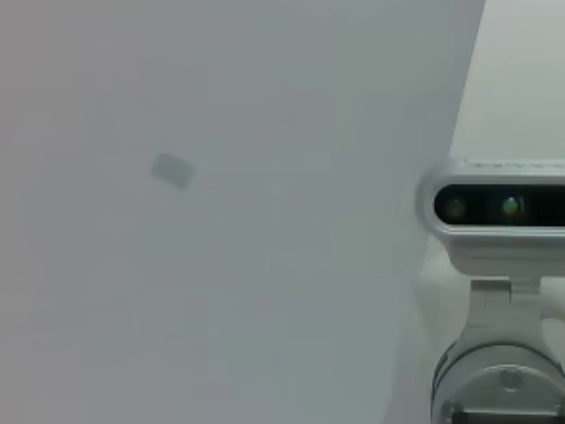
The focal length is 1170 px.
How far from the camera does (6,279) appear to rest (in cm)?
94.6

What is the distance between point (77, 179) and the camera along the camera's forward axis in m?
0.936

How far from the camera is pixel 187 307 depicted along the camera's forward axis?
3.036ft

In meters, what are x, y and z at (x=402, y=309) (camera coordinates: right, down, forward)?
(0.093, 0.076, 0.901)

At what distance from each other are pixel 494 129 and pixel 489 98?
0.042 meters

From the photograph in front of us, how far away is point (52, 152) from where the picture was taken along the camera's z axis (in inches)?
36.92

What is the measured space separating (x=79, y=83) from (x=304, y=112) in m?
0.180

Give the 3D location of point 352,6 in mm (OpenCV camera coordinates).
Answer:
(54, -157, 899)

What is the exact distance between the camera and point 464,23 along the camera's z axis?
0.888 metres

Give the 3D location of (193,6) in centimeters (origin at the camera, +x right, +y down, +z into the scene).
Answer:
(-6.9, -16.0, 91.8)

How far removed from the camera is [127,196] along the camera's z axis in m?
0.930

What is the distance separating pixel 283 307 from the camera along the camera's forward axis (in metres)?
0.914

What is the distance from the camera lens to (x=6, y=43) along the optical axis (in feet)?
3.085

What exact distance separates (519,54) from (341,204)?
0.756 m

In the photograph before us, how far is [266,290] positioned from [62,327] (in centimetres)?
16.8

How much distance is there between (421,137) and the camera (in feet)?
2.936

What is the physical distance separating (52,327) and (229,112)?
22.4 cm

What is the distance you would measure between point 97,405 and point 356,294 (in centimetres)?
22.7
